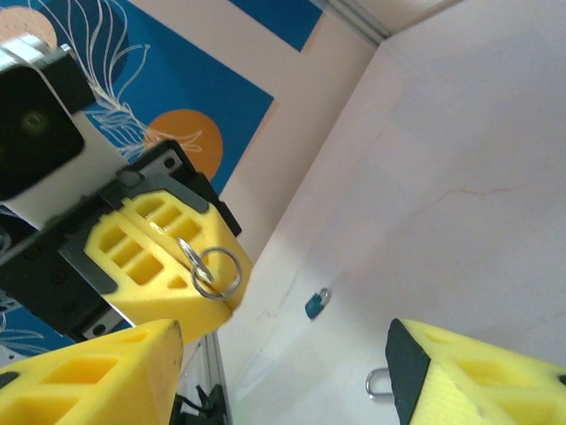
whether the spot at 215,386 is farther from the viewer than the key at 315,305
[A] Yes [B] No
A
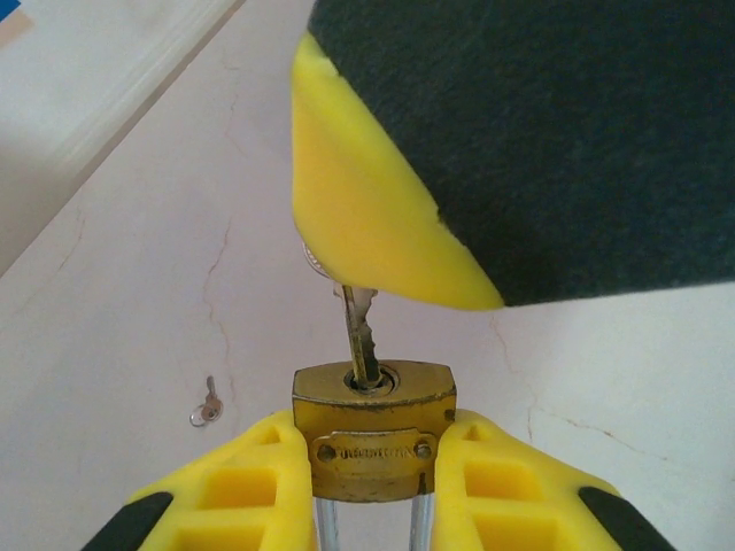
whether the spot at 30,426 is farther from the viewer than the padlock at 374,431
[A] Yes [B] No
A
